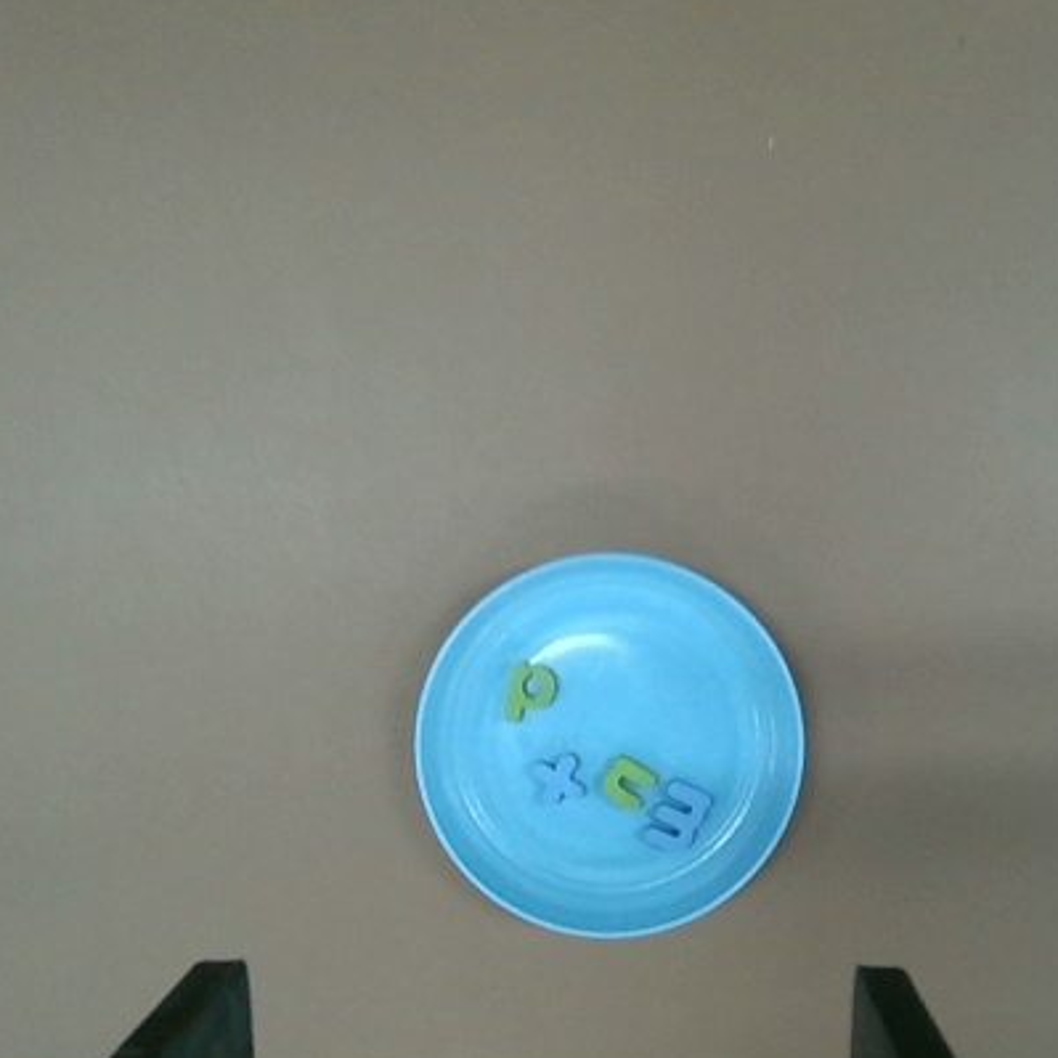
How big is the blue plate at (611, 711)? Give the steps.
Real size ≈ 19.8 cm
Opposite edges: (417, 746), (802, 746)
Size in the image = 802 − 417 = 385 px
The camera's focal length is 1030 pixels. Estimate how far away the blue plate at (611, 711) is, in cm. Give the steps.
Distance = focal length × real size / size in the image = 1030 × 19.8 / 385 = 53.0 cm
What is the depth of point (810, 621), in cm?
54.8
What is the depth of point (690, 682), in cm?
54.5
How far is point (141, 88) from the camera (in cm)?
52.8
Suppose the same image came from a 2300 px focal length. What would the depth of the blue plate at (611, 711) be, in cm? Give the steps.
Distance = focal length × real size / size in the image = 2300 × 19.8 / 385 = 118.3 cm
